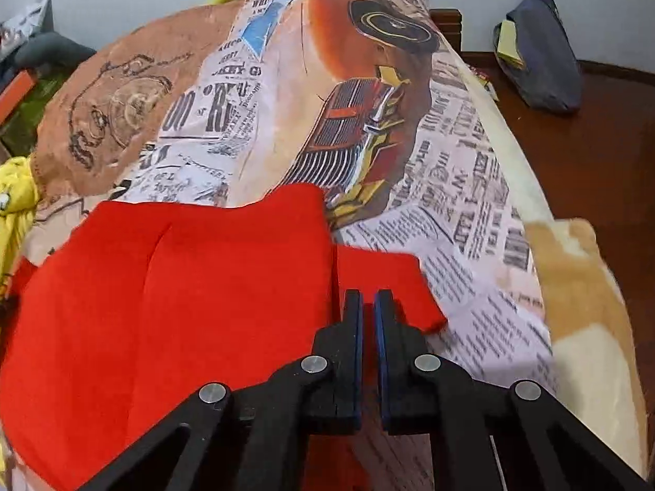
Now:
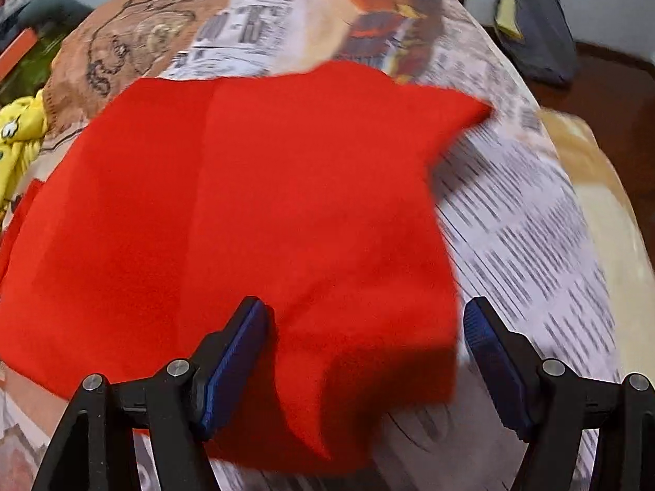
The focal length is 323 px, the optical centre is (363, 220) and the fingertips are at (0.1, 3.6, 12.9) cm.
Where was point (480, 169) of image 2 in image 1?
[440, 347]
